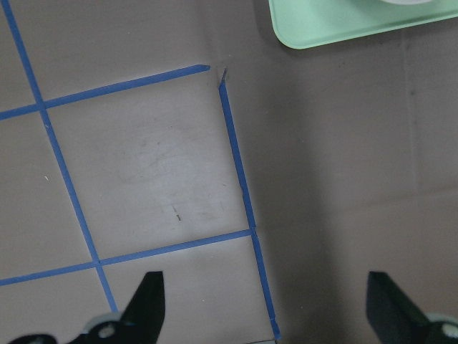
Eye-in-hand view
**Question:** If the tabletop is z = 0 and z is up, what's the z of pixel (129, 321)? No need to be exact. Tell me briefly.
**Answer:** Relative to the tabletop, the height of pixel (129, 321) is 37 cm.

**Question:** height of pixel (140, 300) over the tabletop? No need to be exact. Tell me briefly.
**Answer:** Pixel (140, 300) is 35 cm above the tabletop.

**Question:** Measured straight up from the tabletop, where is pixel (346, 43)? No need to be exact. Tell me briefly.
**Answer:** Measured up from the tabletop, pixel (346, 43) is at 0 cm.

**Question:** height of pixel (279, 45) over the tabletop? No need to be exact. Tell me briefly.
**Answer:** Pixel (279, 45) is 0 cm above the tabletop.

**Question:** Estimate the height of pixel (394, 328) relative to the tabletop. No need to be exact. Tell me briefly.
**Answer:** Pixel (394, 328) is 36 cm above the tabletop.

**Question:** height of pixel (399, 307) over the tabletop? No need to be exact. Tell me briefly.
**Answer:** Relative to the tabletop, the height of pixel (399, 307) is 36 cm.

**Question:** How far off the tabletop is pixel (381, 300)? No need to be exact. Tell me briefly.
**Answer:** Pixel (381, 300) is 35 cm above the tabletop.

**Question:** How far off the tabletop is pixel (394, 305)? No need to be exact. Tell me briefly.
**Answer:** Pixel (394, 305) is 36 cm above the tabletop.

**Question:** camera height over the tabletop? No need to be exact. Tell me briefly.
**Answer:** The lens's height over the tabletop is 45 cm.

